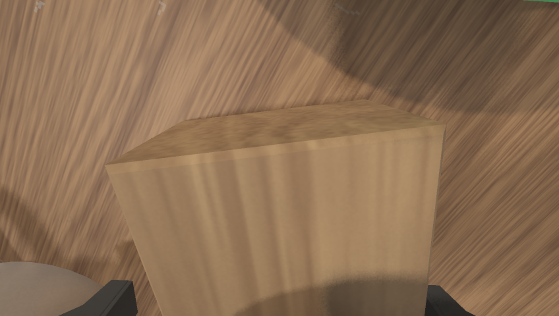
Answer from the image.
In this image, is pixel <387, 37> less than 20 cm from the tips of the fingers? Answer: Yes.
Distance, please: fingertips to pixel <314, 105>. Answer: 2.8 in.
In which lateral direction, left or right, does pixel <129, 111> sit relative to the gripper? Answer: Left.
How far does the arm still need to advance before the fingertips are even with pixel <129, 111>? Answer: 0.4 in.
